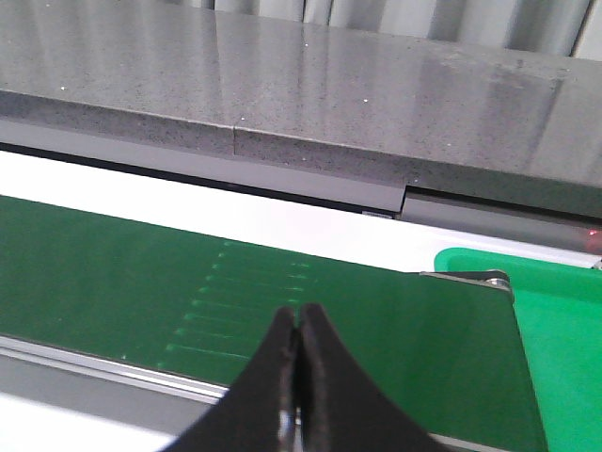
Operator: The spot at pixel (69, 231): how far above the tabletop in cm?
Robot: Its height is 6.6cm.
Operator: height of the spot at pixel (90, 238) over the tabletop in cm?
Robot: It's 6.6cm up.
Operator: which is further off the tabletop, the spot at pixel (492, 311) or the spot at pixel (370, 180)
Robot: The spot at pixel (492, 311) is higher.
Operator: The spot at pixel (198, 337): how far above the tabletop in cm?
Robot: Its height is 6.6cm.
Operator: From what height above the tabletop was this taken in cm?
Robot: The camera is at 33.4cm.
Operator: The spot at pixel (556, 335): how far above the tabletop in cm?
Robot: It's 0.0cm up.
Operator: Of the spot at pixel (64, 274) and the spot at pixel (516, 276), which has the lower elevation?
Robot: It's the spot at pixel (516, 276).
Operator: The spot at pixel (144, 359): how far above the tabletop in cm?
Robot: It's 6.6cm up.
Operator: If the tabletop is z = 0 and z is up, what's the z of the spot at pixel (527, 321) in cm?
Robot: Its height is 0.0cm.
